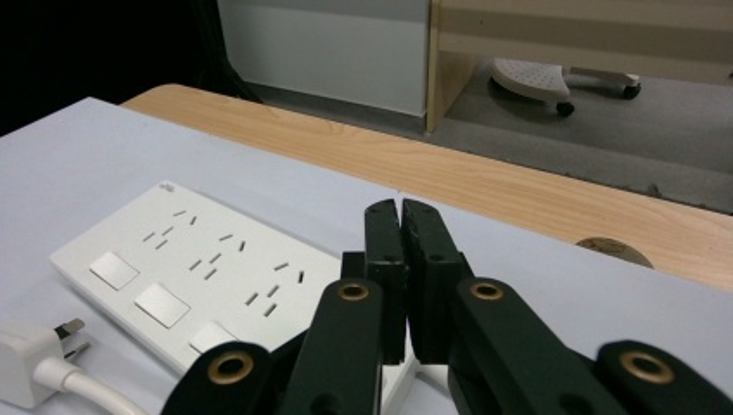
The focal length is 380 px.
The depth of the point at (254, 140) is 38.4 centimeters.
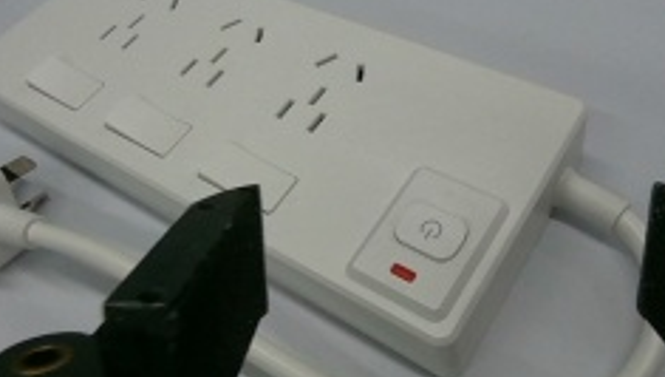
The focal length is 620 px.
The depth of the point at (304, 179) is 17.8 centimeters.
